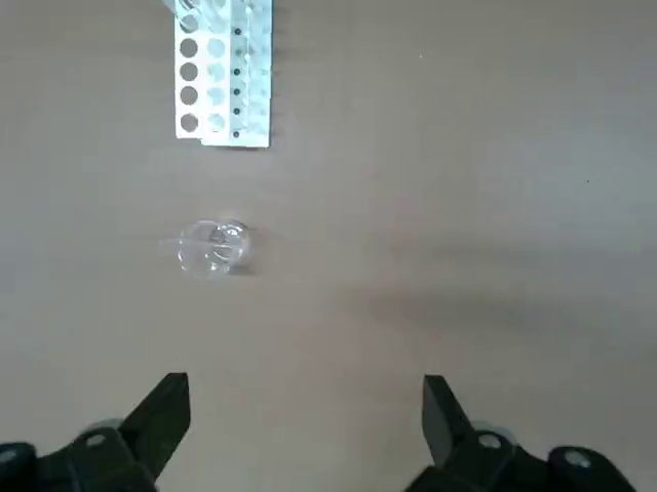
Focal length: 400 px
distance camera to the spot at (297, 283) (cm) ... 61.7
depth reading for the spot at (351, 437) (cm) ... 64.9
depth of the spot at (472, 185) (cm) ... 58.3
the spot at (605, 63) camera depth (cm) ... 55.0
